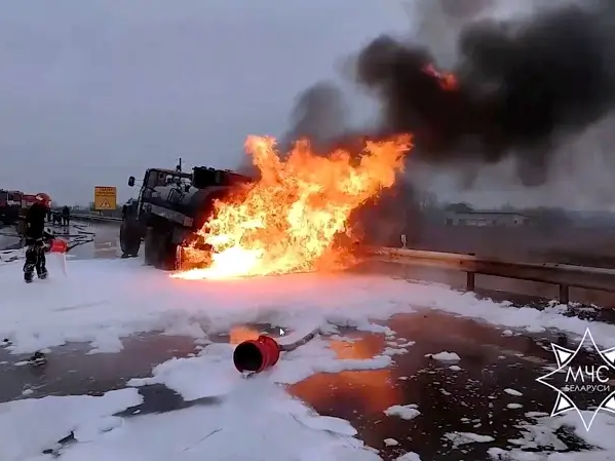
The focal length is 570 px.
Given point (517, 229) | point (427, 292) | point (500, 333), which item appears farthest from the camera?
point (517, 229)

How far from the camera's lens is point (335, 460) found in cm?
360

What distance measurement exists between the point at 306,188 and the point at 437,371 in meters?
7.05

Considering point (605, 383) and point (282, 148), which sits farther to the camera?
point (282, 148)

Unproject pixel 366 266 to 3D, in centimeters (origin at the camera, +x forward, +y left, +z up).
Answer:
(1399, -141, -87)

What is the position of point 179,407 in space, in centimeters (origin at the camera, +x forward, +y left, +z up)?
(450, 102, -140)

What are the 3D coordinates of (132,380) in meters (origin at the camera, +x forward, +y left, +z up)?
(5.17, 1.60, -1.37)

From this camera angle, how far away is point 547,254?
76.7 ft

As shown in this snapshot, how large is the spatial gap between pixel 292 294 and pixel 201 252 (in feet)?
11.8

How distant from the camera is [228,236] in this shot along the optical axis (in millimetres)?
12237

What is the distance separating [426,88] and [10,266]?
10.4 m

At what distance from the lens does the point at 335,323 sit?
309 inches

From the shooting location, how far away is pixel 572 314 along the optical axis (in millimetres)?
8641

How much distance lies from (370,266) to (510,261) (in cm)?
452

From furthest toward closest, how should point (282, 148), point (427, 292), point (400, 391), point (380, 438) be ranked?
point (282, 148) > point (427, 292) > point (400, 391) > point (380, 438)

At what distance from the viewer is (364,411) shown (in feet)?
14.9

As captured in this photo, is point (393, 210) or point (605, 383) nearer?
point (605, 383)

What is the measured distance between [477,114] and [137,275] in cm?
787

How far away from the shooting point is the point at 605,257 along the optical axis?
885 inches

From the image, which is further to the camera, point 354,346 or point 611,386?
point 354,346

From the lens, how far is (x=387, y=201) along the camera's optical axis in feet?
45.4

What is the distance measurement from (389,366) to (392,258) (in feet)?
21.7

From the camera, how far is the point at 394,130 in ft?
42.1
